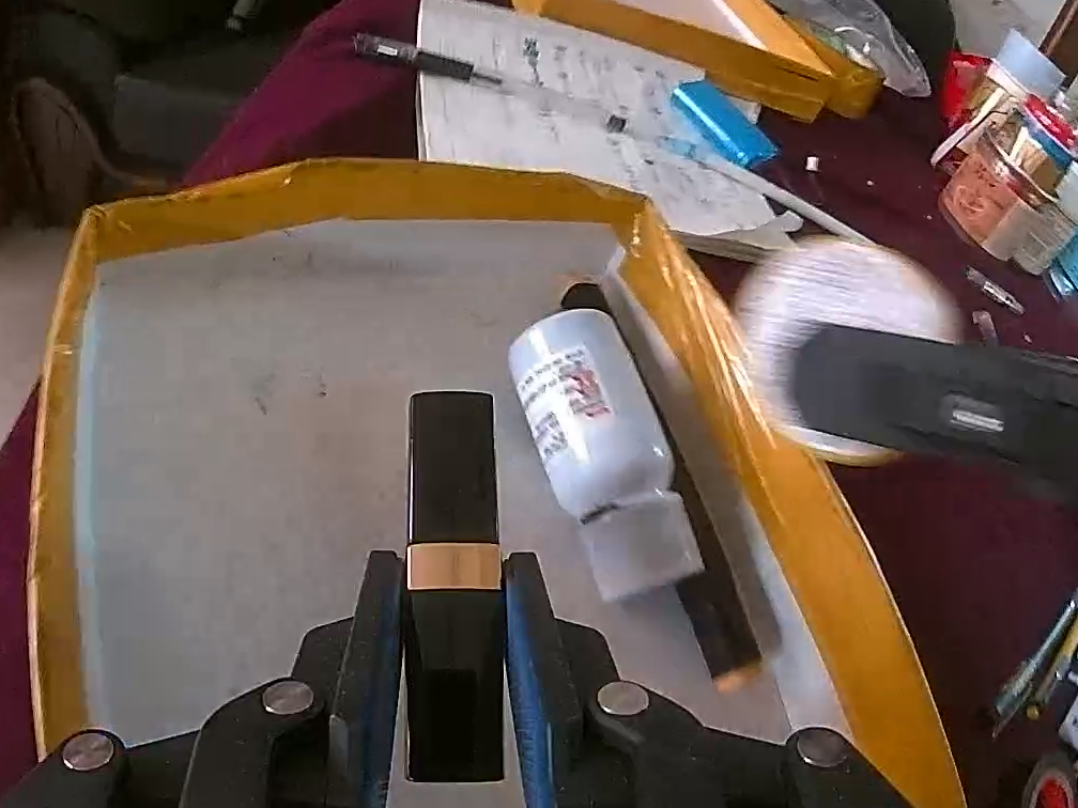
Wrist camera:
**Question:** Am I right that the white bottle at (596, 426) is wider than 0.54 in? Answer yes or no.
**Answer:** Yes

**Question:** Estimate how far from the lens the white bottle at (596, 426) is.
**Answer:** 16.7 cm

